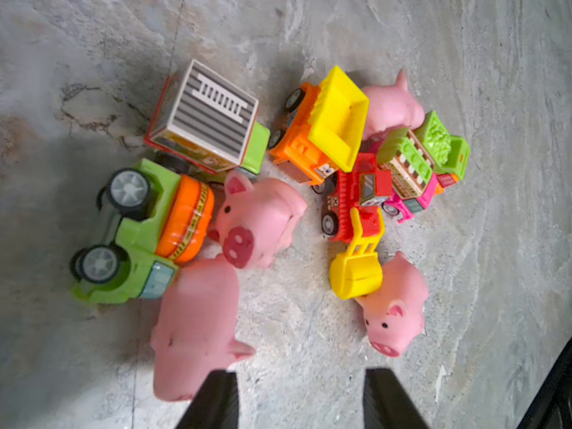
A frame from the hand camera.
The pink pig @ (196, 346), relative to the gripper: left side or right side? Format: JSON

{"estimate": "left"}

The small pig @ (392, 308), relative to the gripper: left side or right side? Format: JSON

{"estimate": "right"}

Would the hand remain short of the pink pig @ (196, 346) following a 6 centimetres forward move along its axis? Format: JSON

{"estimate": false}

